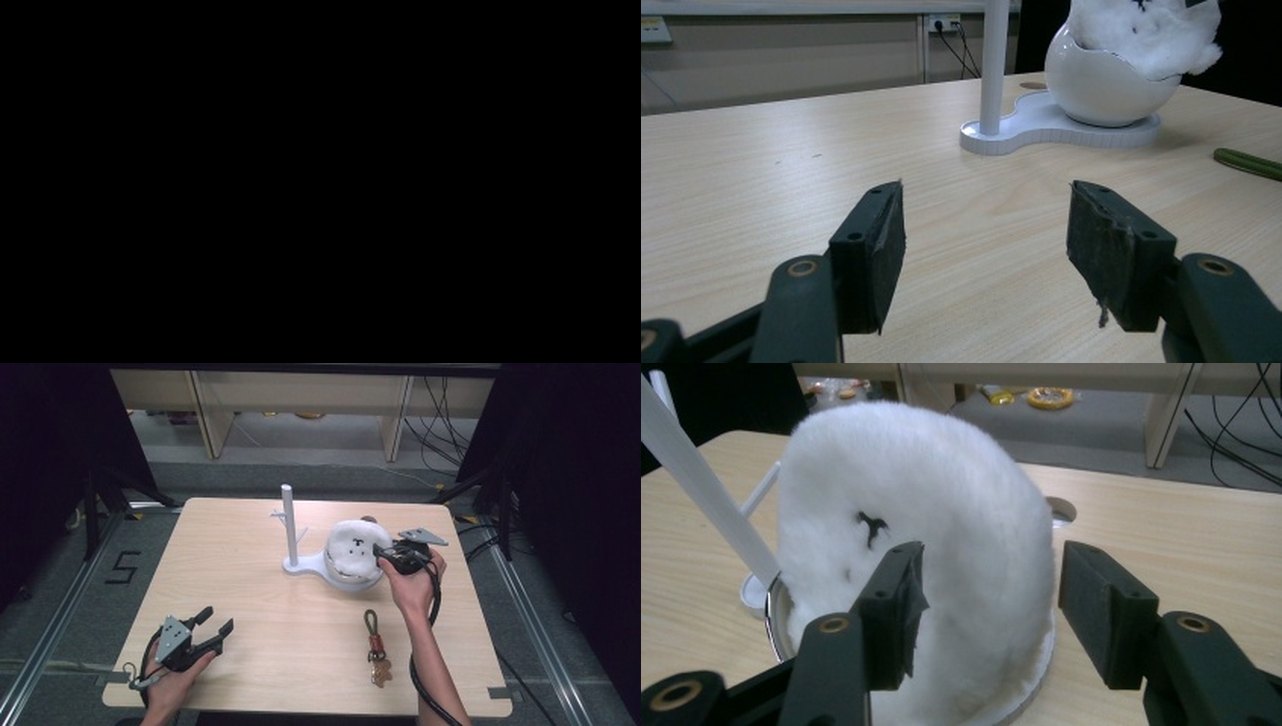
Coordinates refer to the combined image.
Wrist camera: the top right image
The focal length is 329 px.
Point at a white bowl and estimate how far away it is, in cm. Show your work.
Location: (1101, 83)
Edge pixels: (1046, 61), (1156, 109)
Size in pixels = √((1156 − 1046)² + (109 − 61)²) = 120 px
Physical size ≈ 11.7 cm
Depth = focal length × physical size ÷ size in pixels = 329 × 11.7 ÷ 120 = 32.1 cm
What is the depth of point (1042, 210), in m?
0.23
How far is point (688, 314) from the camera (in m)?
0.15
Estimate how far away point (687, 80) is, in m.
1.18
